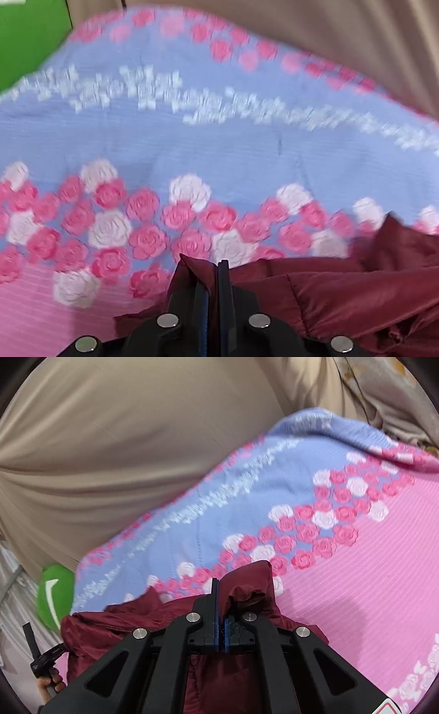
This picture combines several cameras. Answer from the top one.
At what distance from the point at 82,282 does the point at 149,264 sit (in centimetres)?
5.2

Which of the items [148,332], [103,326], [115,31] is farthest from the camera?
[115,31]

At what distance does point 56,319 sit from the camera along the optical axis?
132 mm

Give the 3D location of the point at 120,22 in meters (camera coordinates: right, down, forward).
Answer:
(-0.143, -0.235, 0.323)

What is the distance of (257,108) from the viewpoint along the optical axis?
0.32 meters

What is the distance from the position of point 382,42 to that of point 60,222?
0.49 metres

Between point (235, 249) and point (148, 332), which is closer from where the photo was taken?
point (148, 332)

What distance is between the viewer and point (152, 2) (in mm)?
345

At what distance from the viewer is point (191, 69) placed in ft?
1.07

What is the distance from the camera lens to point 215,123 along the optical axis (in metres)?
0.30

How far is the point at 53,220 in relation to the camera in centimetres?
18.6

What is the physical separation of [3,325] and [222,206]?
20.6 cm

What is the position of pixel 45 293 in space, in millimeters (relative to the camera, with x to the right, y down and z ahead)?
(-123, 78, 143)

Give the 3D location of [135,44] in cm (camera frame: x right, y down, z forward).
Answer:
(-11.3, -18.7, 31.8)

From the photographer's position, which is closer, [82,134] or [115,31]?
[82,134]

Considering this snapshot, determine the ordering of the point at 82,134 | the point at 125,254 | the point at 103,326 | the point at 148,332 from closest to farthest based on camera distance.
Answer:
the point at 148,332
the point at 103,326
the point at 125,254
the point at 82,134

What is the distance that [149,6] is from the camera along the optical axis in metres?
0.34

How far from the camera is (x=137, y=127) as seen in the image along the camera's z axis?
27.4 cm

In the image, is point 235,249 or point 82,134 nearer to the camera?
point 235,249

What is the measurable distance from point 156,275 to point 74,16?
0.46 metres

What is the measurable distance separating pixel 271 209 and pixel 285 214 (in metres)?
0.01

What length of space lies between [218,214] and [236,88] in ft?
0.62

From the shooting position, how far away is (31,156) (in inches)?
8.96
